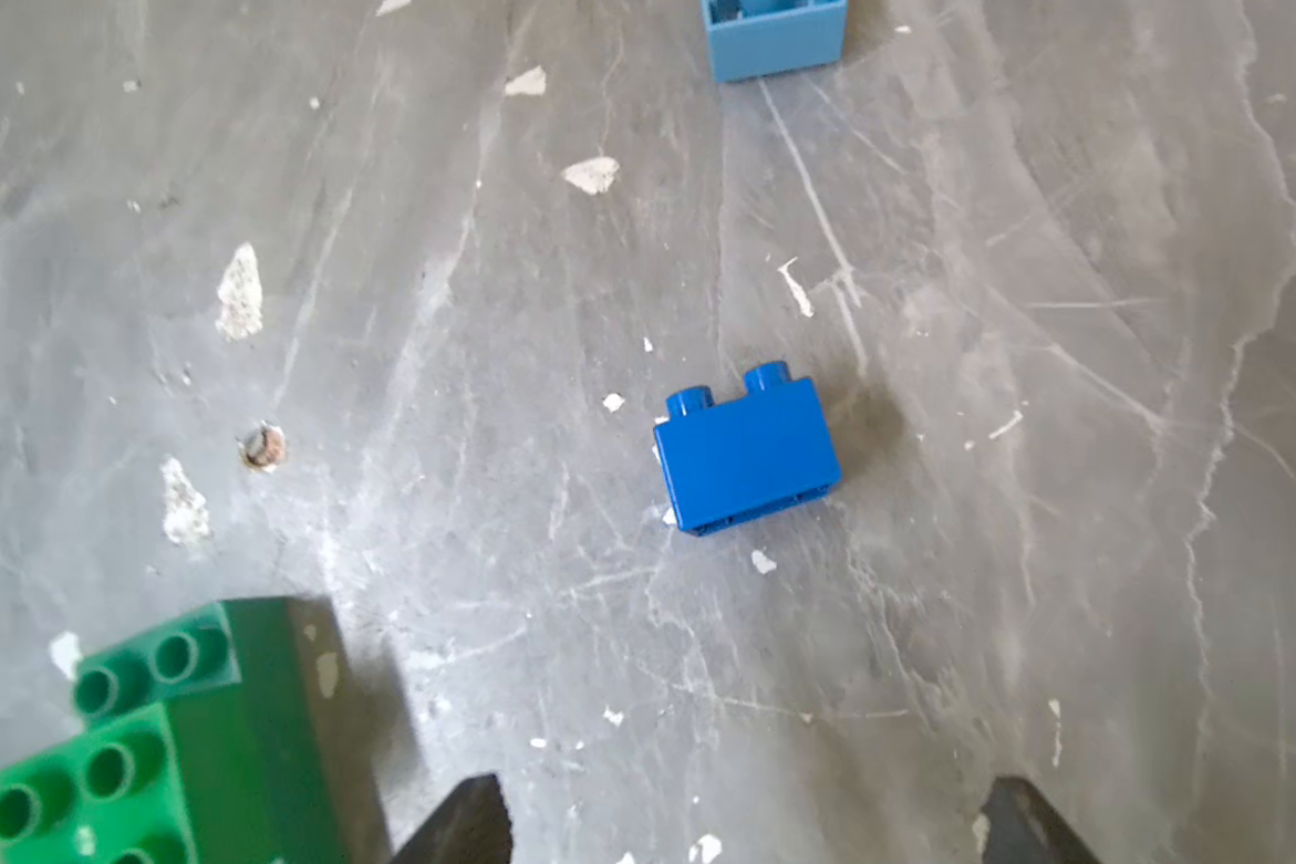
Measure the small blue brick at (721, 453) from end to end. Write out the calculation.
Real size ~ 3.2 cm
Opposite edges: (664, 471), (824, 421)
Apparent size = sqrt((824 - 664)**2 + (471 - 421)**2) = 168 px
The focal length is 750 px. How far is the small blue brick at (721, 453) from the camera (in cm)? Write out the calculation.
Distance from the camera = focal length * real size / apparent size = 750 * 3.2 / 168 = 14.3 cm
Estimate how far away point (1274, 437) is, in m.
0.170
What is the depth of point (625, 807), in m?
0.160
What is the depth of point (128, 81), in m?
0.202
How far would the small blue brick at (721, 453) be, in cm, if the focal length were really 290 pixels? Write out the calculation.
Distance from the camera = focal length * real size / apparent size = 290 * 3.2 / 168 = 5.5 cm
